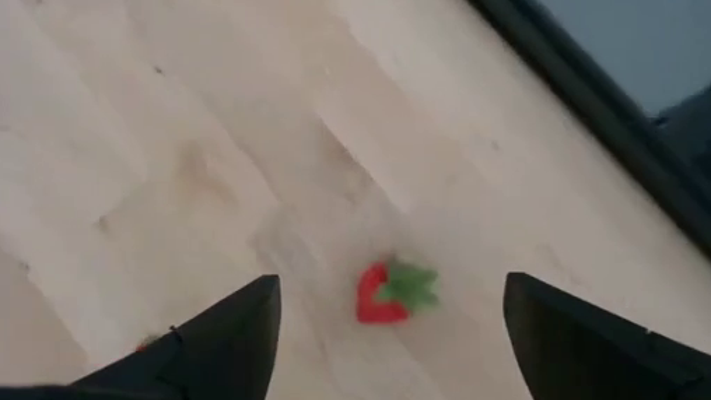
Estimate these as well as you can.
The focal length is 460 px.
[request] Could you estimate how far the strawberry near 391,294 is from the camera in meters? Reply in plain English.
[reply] By my estimate, the strawberry near 391,294 is 0.250 m from the camera.
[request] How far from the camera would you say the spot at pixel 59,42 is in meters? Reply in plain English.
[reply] The camera sees the spot at pixel 59,42 at a depth of 0.281 m.
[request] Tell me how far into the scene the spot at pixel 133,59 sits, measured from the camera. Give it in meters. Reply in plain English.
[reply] The spot at pixel 133,59 sits 0.278 m from the camera.
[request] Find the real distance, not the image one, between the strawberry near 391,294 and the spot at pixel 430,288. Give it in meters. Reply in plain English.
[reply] The vector from the strawberry near 391,294 to the spot at pixel 430,288 has a length of 0.022 m.
